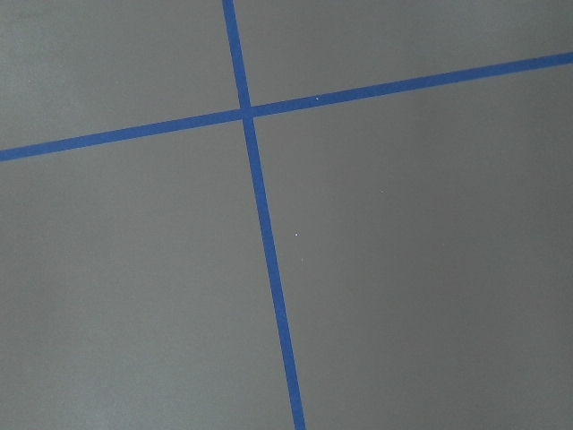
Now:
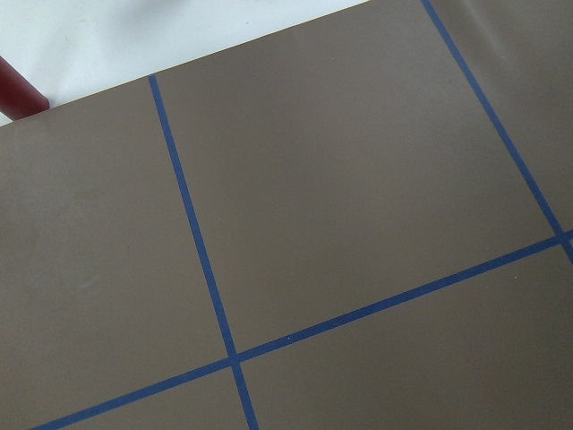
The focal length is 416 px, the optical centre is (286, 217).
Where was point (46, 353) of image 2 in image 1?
[13, 67]
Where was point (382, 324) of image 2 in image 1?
[435, 102]
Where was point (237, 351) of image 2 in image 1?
[252, 103]
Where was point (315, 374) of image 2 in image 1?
[342, 146]
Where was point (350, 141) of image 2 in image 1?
out of view
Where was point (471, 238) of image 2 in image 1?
[571, 17]
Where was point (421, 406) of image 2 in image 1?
[456, 200]
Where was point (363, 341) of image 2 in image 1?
[407, 118]
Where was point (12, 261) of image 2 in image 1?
out of view
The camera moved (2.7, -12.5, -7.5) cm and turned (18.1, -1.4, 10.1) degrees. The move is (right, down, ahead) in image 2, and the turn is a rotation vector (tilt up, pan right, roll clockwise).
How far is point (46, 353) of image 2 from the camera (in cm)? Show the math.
Same point in image 1: (13, 67)
Lens distortion: small
Corrected for the turn = (13, 67) rotated by (-18.1, 1.4, -10.1) degrees = (29, 250)
Disparity in y = 250 − 353 = -103 px
Pixels from centre = 250 − 217 = 33 px
Depth = (focal length × move down − pixels from centre × move ahead) / disparity = (416 × (-12.5) − 33 × (-7.5)) / (-103) = (-5200 − (-247.5)) / (-103) = -4952.5 / (-103) = 48.1 cm
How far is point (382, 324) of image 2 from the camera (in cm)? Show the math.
Same point in image 1: (435, 102)
Lens distortion: small
Corrected for the turn = (435, 102) rotated by (-18.1, 1.4, -10.1) degrees = (429, 211)
Disparity in y = 211 − 324 = -113 px
Pixels from centre = 211 − 217 = -6 px
Depth = (focal length × move down − pixels from centre × move ahead) / disparity = (416 × (-12.5) − (-6) × (-7.5)) / (-113) = (-5200 − 45) / (-113) = -5245 / (-113) = 46.4 cm
